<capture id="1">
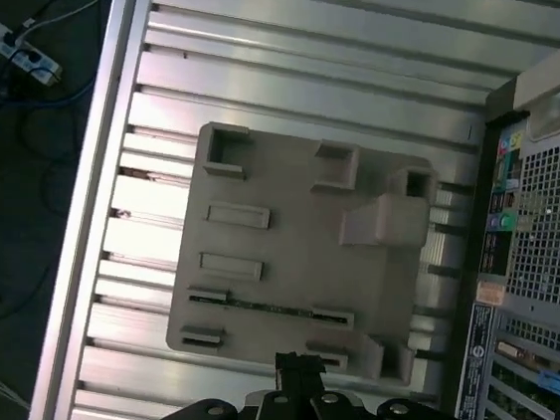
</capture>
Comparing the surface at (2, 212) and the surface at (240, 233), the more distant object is the surface at (2, 212).
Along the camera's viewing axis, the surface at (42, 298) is 44.2 inches out.
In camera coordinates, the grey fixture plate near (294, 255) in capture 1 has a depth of 14.0 inches.
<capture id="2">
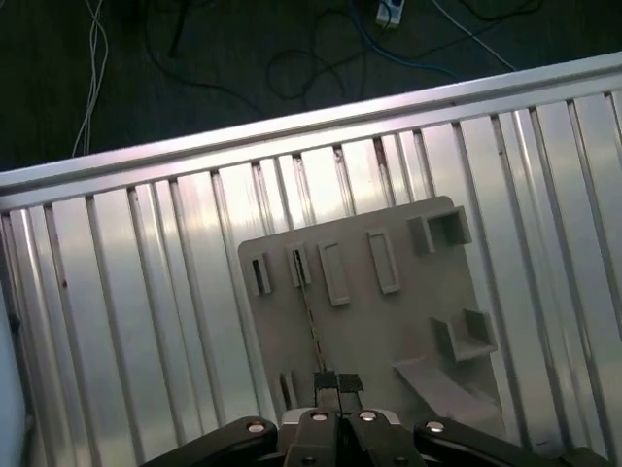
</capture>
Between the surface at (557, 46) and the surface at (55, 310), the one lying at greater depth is the surface at (557, 46).
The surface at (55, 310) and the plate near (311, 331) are 9.4 inches apart.
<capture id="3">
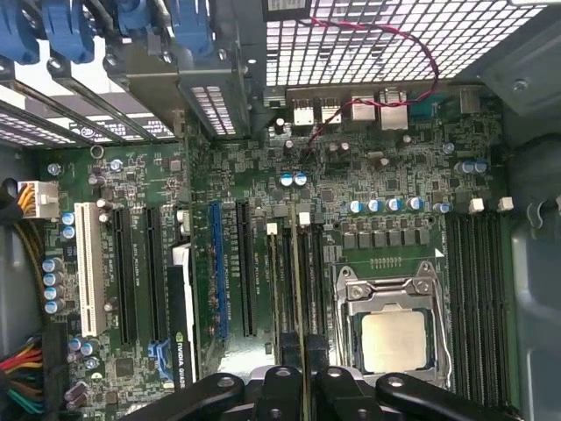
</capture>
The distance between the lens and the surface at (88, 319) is 8.6 inches.
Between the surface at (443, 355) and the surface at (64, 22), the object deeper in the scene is the surface at (443, 355).
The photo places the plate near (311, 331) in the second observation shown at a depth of 13.9 inches.
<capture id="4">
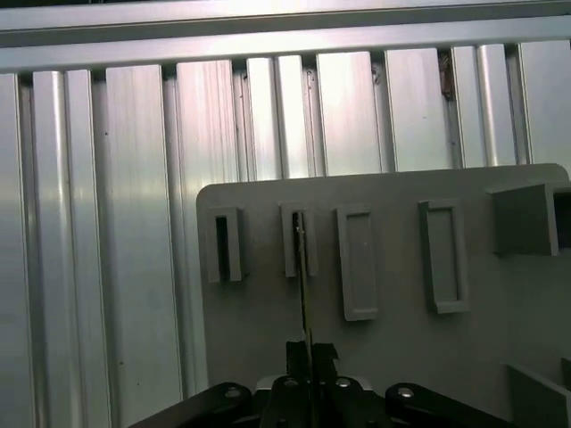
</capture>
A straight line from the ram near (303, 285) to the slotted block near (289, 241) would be 0.9 inches long.
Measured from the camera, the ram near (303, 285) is 6.6 inches away.
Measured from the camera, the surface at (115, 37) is 7.9 inches away.
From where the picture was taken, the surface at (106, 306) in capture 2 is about 14.0 inches away.
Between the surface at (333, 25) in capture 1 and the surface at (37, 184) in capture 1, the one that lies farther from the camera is the surface at (37, 184) in capture 1.
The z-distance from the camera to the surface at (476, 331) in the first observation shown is 13.7 inches.
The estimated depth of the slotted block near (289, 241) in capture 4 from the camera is 6.9 inches.
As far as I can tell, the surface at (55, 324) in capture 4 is 7.5 inches from the camera.
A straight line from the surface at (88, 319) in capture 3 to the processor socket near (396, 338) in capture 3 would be 7.9 inches long.
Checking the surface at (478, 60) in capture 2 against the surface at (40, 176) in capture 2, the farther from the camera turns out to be the surface at (478, 60) in capture 2.
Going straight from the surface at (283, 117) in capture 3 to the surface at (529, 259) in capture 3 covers 7.6 inches.
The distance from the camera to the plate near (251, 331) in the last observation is 7.3 inches.
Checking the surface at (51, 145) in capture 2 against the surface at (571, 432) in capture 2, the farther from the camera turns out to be the surface at (51, 145) in capture 2.
